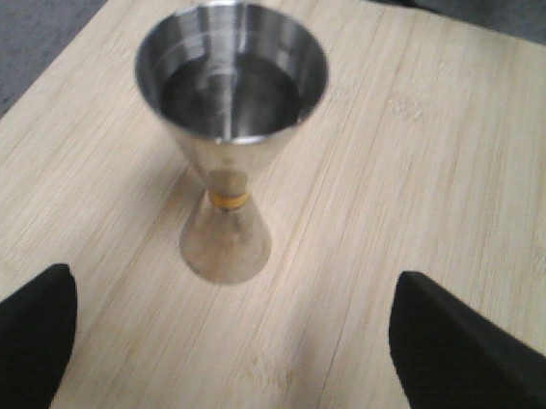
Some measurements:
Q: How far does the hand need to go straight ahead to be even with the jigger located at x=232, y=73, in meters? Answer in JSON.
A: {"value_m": 0.043}
